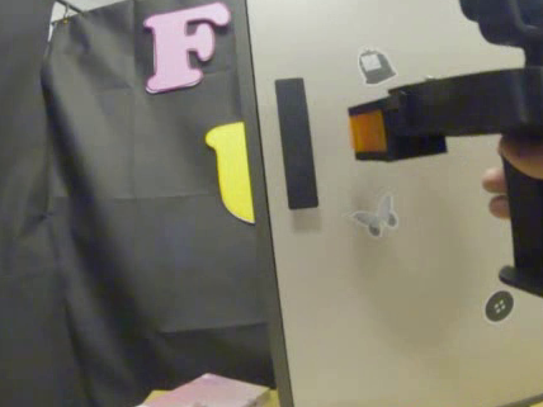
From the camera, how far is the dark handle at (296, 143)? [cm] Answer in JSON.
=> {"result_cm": 43.9}
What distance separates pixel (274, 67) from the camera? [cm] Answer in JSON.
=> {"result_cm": 44.3}
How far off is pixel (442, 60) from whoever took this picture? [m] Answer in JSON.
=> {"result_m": 0.437}
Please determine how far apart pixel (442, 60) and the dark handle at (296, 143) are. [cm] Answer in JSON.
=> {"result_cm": 22.0}
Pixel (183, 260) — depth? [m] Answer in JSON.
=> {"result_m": 1.118}
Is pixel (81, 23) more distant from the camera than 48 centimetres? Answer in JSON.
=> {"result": true}
